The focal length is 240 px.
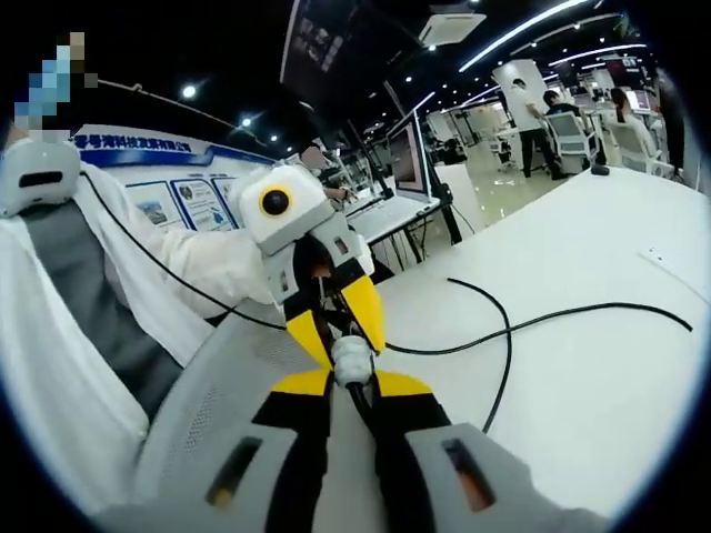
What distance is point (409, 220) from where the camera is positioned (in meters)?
0.55

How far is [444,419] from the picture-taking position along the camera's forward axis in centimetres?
6.5

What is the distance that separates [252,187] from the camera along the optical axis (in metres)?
0.17

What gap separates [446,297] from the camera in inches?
18.11

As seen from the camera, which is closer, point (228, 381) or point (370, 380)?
point (370, 380)

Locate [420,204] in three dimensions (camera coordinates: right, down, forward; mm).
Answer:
(170, -163, 580)

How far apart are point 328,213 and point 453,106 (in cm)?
617.7

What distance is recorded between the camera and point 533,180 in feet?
8.16

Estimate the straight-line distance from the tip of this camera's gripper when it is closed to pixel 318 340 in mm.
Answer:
33

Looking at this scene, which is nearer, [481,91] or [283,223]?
[283,223]

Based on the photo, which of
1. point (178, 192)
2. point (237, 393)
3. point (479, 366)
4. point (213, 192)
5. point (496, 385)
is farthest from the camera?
point (213, 192)

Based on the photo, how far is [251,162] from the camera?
10.271 feet

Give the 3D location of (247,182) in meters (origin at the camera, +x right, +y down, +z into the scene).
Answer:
(-0.094, -0.074, 0.180)

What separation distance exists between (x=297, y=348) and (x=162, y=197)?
1.92m

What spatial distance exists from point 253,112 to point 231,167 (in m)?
0.89

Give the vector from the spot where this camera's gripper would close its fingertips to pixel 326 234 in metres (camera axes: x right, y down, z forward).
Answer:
(-0.029, -0.089, 0.070)

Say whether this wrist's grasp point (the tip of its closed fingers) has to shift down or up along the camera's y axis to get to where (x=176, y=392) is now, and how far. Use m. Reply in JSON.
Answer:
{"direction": "down", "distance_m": 0.064}

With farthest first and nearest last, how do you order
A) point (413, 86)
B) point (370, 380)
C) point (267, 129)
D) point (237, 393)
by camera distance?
point (413, 86) > point (267, 129) > point (237, 393) > point (370, 380)

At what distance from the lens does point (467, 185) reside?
176.6 centimetres

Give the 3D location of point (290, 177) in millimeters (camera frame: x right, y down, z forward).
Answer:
(-53, -73, 175)

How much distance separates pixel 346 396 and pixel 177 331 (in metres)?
0.25

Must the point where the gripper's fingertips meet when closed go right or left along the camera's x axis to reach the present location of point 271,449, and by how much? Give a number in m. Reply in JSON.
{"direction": "left", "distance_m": 0.027}

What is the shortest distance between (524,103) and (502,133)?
2.879 ft

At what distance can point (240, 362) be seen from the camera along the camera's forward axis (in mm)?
241

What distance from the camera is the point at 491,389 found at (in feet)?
0.78

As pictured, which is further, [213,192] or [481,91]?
[481,91]

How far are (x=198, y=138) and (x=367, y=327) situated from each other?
3.28 metres
